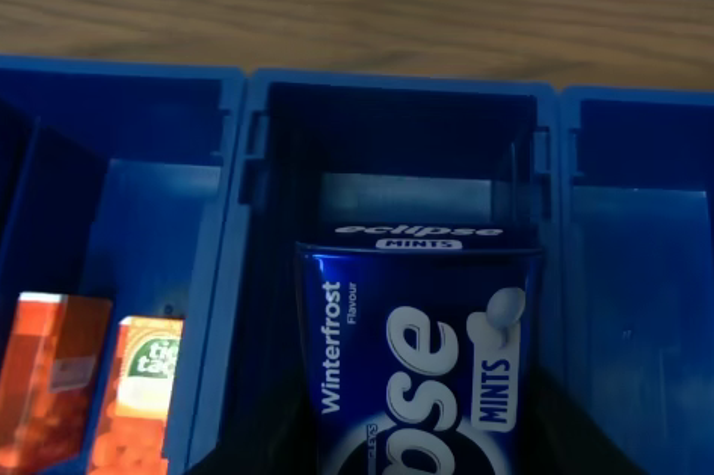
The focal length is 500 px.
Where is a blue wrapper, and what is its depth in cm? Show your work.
Location: (418, 293)
Edges: (304, 349), (529, 349)
Size in the image = 529 - 304 = 225 px
True size ≈ 3.3 cm
Distance from the camera = focal length · true size / size in the image = 500 · 3.3 / 225 = 7.3 cm
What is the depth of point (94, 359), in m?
0.204
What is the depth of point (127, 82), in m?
0.163
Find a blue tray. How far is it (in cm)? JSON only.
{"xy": [163, 171], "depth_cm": 23.4}
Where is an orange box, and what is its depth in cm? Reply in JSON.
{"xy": [46, 383], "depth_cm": 18.0}
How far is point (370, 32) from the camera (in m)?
0.262
